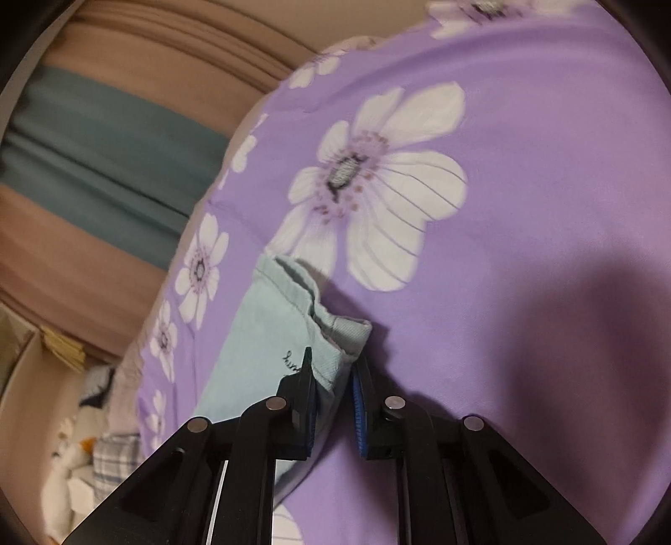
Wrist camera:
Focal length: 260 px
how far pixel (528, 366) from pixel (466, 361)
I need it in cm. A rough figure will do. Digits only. 2
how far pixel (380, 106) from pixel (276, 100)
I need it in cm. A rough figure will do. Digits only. 40
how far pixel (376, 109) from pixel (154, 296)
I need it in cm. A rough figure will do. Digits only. 161
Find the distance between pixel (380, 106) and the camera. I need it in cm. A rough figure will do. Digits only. 20
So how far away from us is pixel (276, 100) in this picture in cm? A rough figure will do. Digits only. 46
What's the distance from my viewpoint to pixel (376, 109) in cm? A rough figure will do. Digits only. 20
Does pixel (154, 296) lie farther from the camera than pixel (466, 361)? Yep
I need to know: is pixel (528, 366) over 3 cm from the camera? Yep
